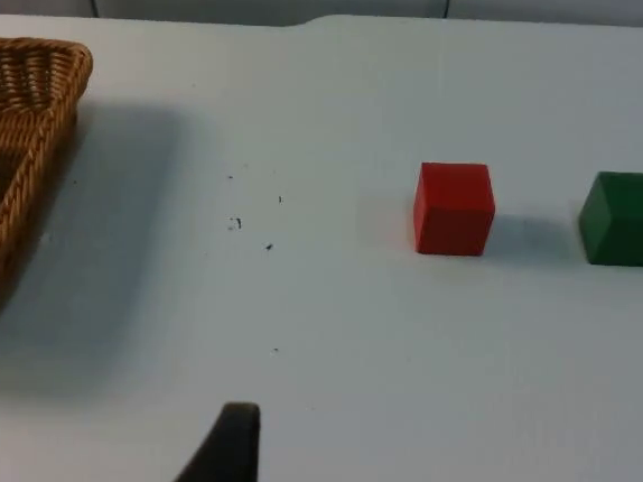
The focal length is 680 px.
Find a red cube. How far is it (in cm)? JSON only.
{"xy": [454, 210], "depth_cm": 48.7}
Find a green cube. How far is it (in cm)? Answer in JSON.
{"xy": [615, 216], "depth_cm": 47.2}
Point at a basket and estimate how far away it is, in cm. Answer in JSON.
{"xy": [36, 177], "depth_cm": 50.3}
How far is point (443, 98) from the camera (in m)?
0.666
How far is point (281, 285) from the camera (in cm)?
51.0
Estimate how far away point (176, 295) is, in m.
0.505
